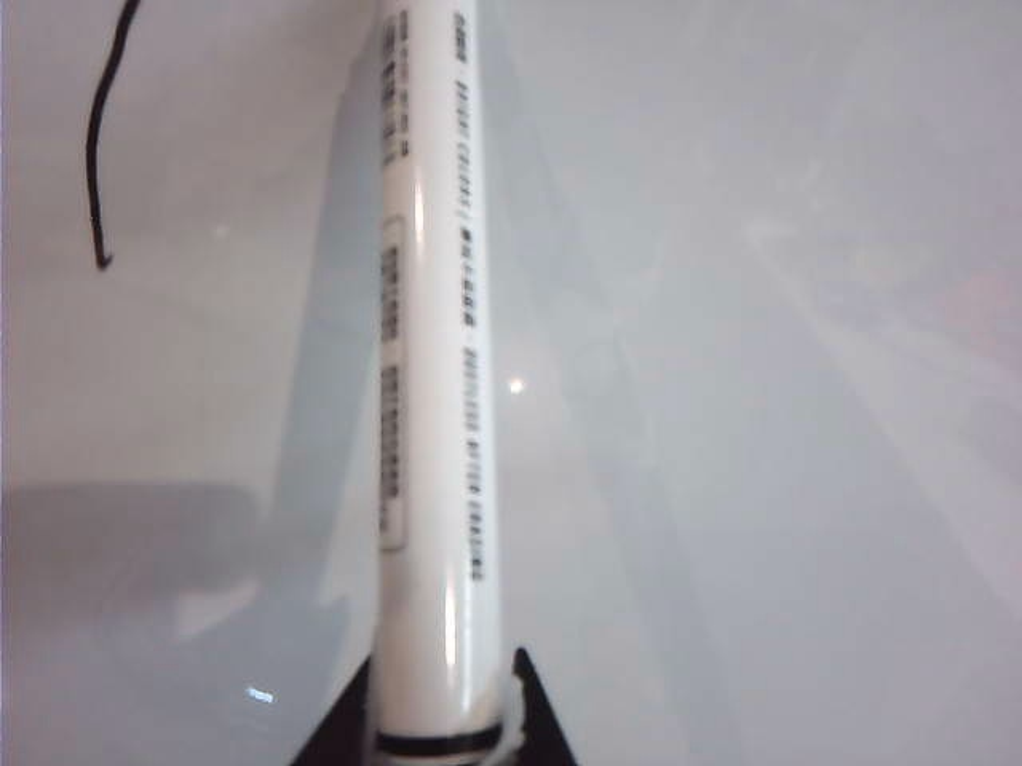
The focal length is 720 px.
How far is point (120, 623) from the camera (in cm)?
21.4
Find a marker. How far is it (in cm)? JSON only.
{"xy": [438, 658], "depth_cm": 8.4}
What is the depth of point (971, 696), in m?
0.210
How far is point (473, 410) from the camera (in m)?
0.098
